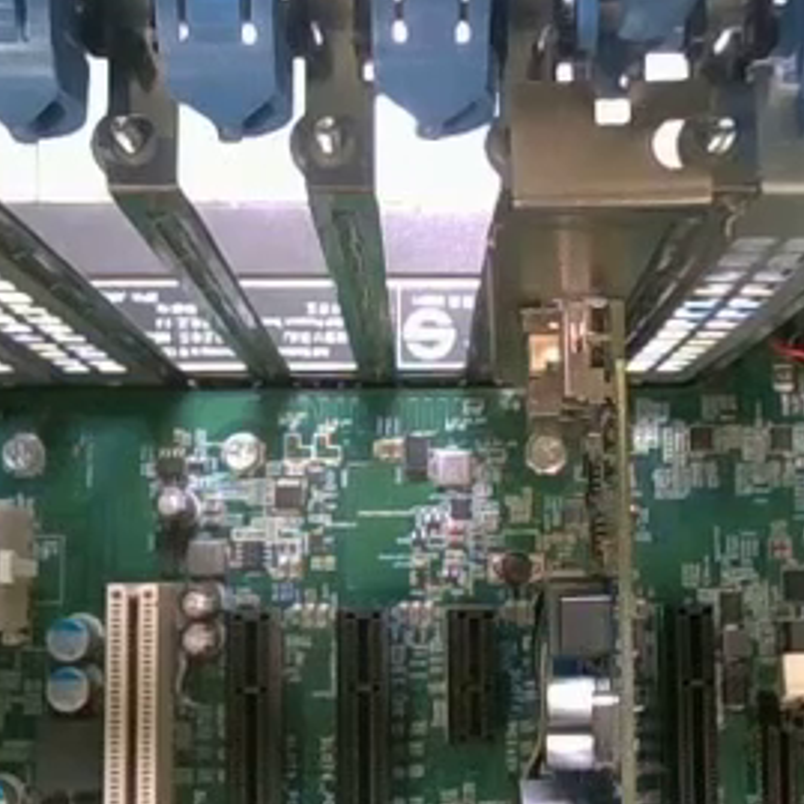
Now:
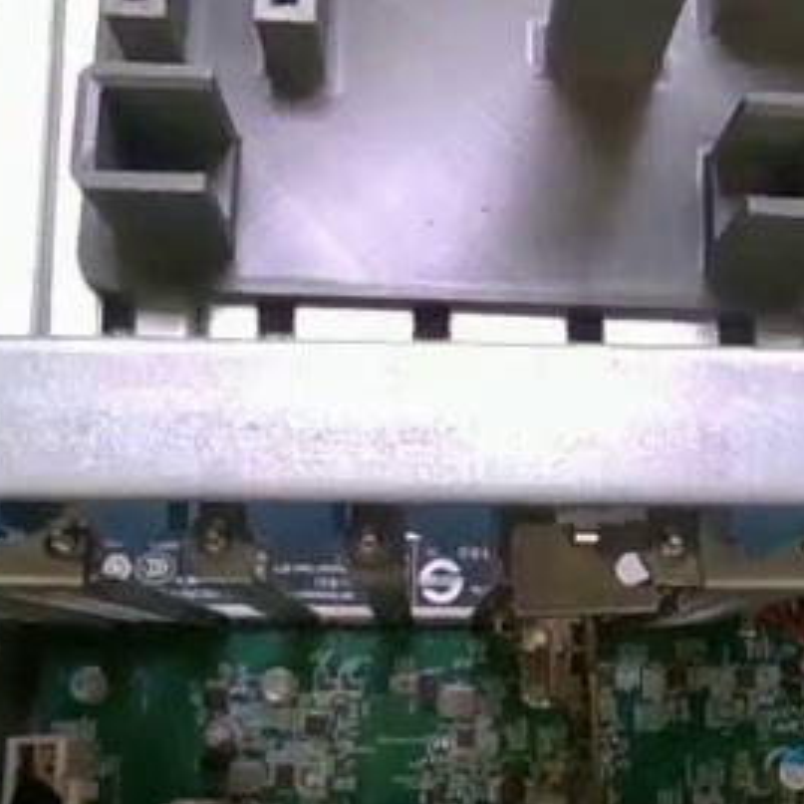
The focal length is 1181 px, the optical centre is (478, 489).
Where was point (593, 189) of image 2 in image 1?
out of view
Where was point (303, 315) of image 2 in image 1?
hidden
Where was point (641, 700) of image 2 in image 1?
[661, 464]
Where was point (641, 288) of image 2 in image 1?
hidden
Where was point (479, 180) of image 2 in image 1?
out of view
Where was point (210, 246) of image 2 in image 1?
out of view
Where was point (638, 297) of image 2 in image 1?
hidden
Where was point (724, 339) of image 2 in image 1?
hidden
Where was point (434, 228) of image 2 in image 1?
out of view
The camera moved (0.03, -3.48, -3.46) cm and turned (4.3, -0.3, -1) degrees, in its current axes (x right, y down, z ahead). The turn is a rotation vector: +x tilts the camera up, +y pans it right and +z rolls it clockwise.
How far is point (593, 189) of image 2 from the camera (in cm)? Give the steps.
In image 1: out of view, so can't triangulate
Depth: about 30.4 cm
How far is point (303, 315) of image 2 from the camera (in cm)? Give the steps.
In image 1: hidden, so can't triangulate
Depth: about 29.8 cm
